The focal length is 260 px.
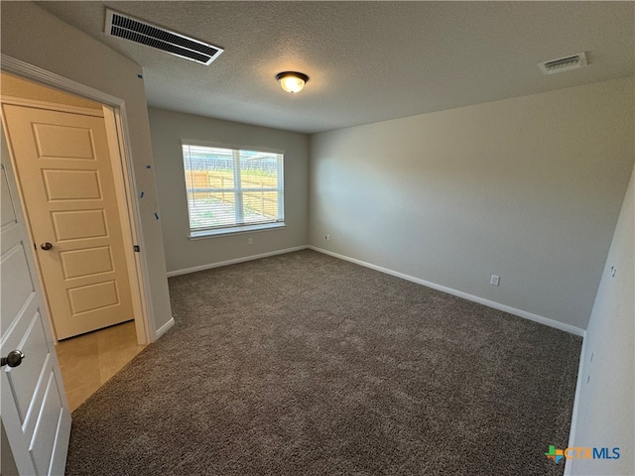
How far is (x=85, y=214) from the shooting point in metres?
2.36

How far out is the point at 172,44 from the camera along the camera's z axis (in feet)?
5.67

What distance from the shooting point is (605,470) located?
2.57 feet

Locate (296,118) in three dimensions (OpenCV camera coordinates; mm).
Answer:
(-320, -1793, 3842)

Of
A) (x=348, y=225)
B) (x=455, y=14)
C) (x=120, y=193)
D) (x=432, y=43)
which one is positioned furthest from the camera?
(x=348, y=225)

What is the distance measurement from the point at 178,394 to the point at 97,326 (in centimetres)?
146

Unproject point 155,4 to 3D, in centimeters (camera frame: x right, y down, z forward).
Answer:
(-86, -123, 135)

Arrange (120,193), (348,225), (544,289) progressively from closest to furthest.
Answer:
1. (120,193)
2. (544,289)
3. (348,225)

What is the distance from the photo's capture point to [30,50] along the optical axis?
4.39 ft

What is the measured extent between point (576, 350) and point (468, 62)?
2704 millimetres

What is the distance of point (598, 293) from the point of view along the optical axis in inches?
91.1

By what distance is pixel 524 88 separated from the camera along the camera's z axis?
2.44 meters

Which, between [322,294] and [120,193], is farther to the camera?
[322,294]

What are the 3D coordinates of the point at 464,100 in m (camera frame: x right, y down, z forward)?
(1.64, -1.53, 2.85)

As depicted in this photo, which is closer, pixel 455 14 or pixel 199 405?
pixel 455 14

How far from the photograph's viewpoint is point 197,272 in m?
4.18

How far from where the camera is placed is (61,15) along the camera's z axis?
4.71 feet

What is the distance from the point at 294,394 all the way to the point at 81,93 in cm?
244

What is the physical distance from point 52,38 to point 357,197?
3839mm

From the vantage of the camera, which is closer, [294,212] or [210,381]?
[210,381]

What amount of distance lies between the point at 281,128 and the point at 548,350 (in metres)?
4.70

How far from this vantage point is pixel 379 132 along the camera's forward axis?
4031mm

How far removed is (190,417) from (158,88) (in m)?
3.00
